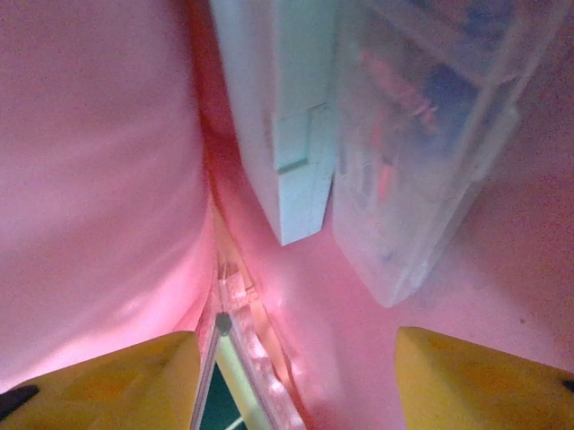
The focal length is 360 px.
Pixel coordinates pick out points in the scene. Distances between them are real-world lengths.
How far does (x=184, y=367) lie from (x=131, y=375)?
1.6 cm

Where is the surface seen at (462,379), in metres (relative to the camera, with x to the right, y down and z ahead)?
(0.033, 0.030, 0.065)

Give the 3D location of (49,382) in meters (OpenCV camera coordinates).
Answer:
(-0.045, 0.031, 0.067)

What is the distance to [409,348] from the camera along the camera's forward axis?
8.2 cm

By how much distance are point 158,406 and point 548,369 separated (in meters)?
0.075

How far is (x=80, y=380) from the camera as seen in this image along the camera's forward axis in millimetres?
69

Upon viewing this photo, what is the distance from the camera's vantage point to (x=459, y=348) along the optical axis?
7.6 cm

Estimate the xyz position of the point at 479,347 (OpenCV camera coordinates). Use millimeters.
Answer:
(42, 28, 76)

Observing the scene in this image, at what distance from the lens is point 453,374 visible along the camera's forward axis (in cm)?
6.6

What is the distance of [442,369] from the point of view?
0.224ft

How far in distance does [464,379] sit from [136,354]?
0.067m

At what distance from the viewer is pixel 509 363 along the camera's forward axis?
7.0 cm

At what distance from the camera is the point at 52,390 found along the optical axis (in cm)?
6.4

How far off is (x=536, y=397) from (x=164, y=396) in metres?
0.069

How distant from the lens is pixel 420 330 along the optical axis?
8.6 centimetres

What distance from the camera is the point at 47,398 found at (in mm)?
62
